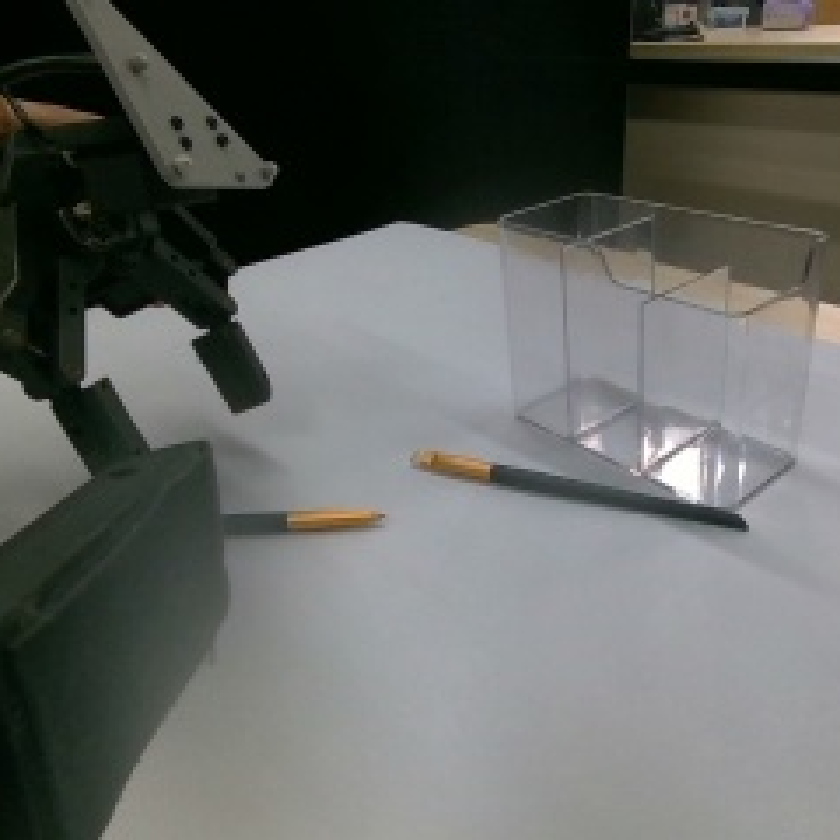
Would pulling the organiser located at column 659, row 295 to the right bring it closer to the centre of the photo?
[A] no
[B] yes
Answer: [A]
To centre the organiser located at column 659, row 295 in the shot, which way should the camera pan, right or left?
[A] right
[B] left
Answer: [A]
